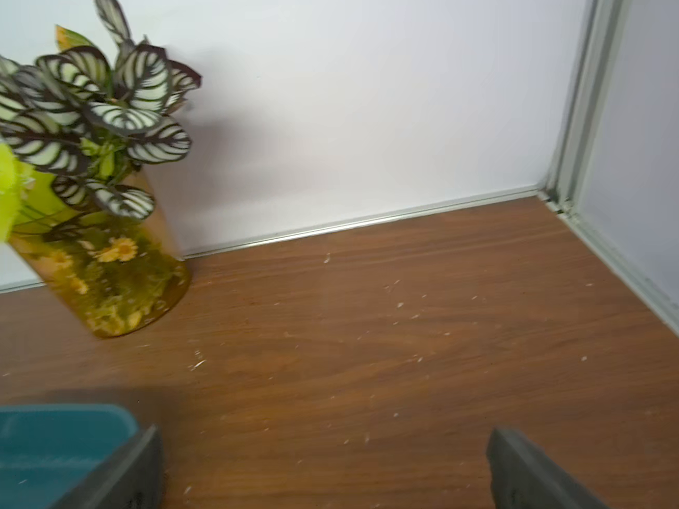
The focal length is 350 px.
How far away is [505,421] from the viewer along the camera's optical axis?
287 millimetres

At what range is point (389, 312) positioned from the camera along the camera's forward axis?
0.39 meters

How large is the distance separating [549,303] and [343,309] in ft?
0.67

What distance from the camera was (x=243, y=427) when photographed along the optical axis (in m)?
0.31

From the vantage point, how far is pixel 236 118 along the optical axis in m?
0.43

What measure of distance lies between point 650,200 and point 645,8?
15.9cm

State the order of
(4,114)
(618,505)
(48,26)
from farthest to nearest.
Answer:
1. (48,26)
2. (618,505)
3. (4,114)

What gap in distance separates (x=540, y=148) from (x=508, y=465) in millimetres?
483

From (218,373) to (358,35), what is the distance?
0.38 m

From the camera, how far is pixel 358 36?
1.309ft

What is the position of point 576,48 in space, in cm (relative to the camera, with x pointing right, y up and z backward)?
(26.2, 21.5, -41.9)

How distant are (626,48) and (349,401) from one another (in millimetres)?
408

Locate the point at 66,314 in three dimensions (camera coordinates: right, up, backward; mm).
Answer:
(-397, -81, -471)

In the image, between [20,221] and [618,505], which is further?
[20,221]

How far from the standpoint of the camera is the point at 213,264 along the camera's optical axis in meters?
0.51

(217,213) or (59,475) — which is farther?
(217,213)

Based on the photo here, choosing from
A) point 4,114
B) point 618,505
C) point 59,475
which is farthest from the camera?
point 59,475

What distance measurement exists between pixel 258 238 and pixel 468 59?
0.35m

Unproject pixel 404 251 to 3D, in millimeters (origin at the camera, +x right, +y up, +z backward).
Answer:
(82, 3, -468)

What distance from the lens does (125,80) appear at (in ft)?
0.90

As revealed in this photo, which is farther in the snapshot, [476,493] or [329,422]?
[329,422]

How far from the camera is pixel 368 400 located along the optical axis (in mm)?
314

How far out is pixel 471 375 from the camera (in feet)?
1.05
